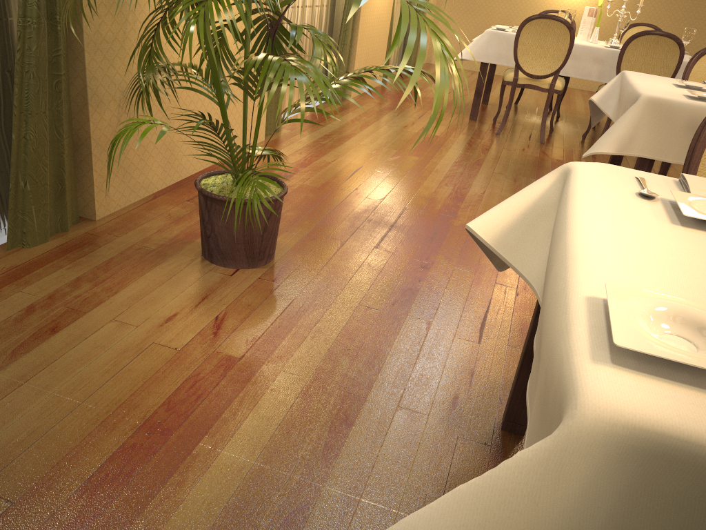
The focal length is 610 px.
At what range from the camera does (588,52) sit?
16.2 ft

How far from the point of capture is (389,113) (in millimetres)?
5250

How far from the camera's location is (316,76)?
1730 millimetres

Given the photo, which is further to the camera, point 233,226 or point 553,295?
point 233,226

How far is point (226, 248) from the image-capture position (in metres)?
2.29

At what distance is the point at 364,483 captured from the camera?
145 cm

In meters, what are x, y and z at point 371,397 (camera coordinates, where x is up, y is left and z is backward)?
(-0.38, -0.05, -1.74)

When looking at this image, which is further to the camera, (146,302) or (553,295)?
(146,302)

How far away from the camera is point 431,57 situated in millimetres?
8608

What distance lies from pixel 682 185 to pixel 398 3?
6529 millimetres

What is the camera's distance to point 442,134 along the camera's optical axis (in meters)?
4.80

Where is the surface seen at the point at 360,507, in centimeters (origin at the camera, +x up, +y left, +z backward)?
(-55, -2, -138)

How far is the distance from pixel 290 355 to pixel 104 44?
4.76ft

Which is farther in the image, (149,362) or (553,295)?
(149,362)

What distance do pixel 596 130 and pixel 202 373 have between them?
16.7 ft

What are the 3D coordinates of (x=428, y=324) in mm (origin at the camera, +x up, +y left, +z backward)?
(-209, -265, -2146)

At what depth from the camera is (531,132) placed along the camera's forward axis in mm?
5294

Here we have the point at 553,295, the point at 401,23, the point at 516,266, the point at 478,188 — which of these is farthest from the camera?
the point at 478,188

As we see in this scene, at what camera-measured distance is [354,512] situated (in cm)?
137

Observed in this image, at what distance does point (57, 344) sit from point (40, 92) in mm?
937

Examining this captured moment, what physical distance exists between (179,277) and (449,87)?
538cm

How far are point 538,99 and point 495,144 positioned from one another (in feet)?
8.64

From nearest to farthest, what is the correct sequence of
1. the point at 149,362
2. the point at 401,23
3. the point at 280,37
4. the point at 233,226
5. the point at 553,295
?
the point at 553,295 < the point at 401,23 < the point at 149,362 < the point at 233,226 < the point at 280,37
